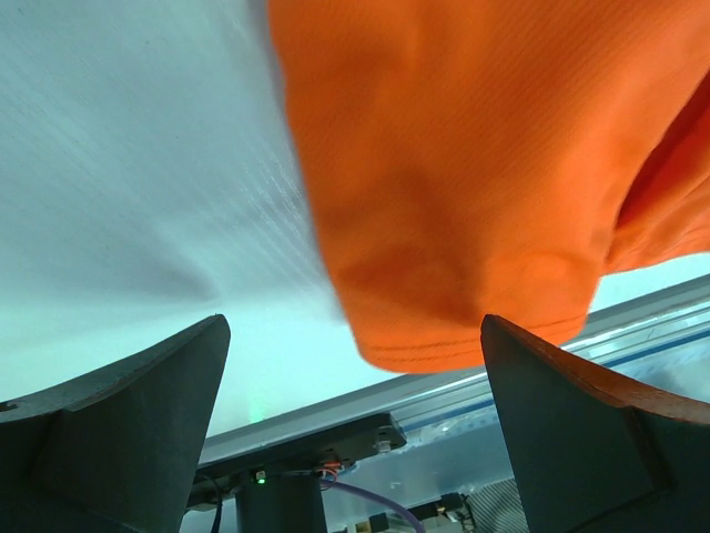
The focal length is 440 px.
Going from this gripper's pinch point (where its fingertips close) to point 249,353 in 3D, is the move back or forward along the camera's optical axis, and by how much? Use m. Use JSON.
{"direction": "forward", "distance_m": 0.044}

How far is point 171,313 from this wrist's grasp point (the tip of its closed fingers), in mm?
61

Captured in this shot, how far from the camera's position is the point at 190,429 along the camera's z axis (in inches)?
4.67

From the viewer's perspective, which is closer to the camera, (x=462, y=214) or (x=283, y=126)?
(x=283, y=126)

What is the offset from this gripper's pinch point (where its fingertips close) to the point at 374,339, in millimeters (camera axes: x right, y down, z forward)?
(14, 6, 25)

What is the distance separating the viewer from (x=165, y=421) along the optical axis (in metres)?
0.104

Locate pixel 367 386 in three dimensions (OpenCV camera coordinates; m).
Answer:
(0.014, 0.063, 0.259)

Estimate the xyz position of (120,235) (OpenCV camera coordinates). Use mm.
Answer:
(-63, -13, 124)

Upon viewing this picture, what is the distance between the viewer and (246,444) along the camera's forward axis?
0.289 meters

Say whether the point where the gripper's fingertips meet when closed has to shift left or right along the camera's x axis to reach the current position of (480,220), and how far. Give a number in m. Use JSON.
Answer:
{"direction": "right", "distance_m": 0.043}

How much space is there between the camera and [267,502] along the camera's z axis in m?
0.294

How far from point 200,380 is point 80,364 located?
0.245 feet

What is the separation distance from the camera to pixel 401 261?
148 millimetres

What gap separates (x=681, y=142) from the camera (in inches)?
5.15

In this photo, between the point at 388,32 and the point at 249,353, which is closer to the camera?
the point at 388,32

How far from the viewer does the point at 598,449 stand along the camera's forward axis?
0.076 m

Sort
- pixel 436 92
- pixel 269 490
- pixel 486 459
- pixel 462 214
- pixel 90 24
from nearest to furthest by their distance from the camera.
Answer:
pixel 90 24 < pixel 436 92 < pixel 462 214 < pixel 269 490 < pixel 486 459

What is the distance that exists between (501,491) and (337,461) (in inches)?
24.46

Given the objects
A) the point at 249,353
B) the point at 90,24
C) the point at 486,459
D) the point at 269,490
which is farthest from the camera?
the point at 486,459

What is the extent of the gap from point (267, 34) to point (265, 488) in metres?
0.288

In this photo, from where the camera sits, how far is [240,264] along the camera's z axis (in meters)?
0.146

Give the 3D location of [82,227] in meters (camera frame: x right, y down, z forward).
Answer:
(-0.071, -0.015, 0.119)

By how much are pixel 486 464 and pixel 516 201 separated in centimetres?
52.0

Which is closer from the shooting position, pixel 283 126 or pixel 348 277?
pixel 283 126

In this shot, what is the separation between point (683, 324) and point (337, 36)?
1.022 ft

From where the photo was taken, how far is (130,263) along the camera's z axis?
0.134 m

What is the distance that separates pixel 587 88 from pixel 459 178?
3.7cm
